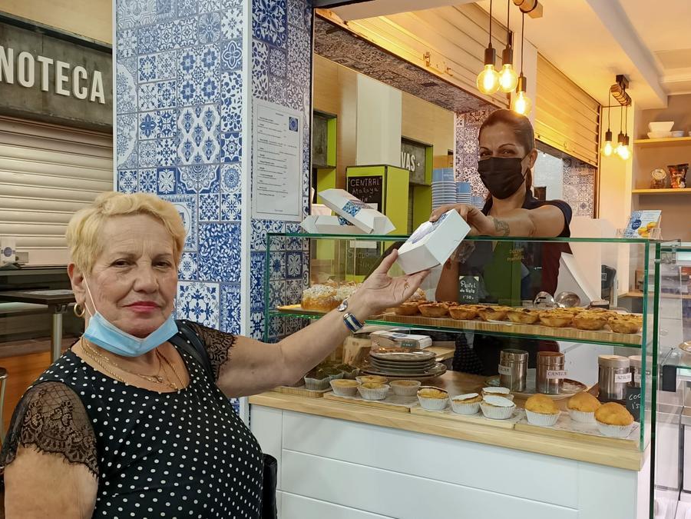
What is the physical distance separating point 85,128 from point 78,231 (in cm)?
486

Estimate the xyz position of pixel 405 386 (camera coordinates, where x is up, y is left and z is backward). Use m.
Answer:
(-0.44, -0.21, -2.19)

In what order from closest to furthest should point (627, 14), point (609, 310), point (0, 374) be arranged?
1. point (609, 310)
2. point (0, 374)
3. point (627, 14)

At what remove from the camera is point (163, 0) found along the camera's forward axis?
2.64m

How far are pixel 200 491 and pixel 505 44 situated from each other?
4627 millimetres

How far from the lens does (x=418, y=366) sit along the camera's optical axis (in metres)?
2.29

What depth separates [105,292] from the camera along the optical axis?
57.5 inches

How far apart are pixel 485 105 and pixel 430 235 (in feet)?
11.9

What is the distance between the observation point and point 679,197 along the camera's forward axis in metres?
7.20

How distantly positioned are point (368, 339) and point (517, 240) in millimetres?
759

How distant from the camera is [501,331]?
1.93m

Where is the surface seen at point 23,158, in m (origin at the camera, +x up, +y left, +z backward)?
(0.85, 2.71, -5.45)

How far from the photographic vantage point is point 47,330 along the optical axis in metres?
5.54

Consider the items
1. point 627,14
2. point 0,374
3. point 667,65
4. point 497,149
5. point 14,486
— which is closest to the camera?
point 14,486

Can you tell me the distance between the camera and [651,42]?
226 inches

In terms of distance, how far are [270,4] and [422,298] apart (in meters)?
1.29

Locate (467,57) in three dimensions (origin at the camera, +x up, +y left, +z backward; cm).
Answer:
(149, -90, -462)

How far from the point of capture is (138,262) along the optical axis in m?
1.49

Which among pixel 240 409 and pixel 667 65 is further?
pixel 667 65

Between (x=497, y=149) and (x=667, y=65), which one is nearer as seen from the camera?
(x=497, y=149)

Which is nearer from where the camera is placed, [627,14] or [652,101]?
[627,14]

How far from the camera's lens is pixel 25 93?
517 centimetres

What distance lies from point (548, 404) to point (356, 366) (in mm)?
795
